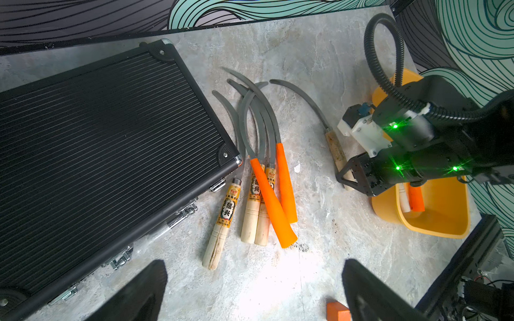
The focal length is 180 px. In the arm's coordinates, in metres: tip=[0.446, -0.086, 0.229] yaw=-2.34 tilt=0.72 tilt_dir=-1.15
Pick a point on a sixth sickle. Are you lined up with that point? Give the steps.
Sixth sickle: pixel (335, 147)
Going straight down, the gripper lands at: (212, 221)
Gap right in the picture ≈ 0.258 m
Gap up in the picture ≈ 0.139 m
Picture right, in the arm's axes = (cos(yaw), sin(yaw)) = (cos(-2.34), sin(-2.34)) = (-0.696, -0.718)
Picture up, in the arm's axes = (-sin(yaw), cos(yaw)) = (0.718, -0.696)
Move = gap right × picture right + gap up × picture up = 0.258 × (-0.696, -0.718) + 0.139 × (0.718, -0.696) = (-0.080, -0.282) m
Goal = tip + move = (0.446, -0.086) + (-0.080, -0.282) = (0.366, -0.368) m
Distance to move = √((-0.080)² + (-0.282)²) = 0.293 m
Lined up (within 0.02 m)? 0.293 ≥ 0.02, so no
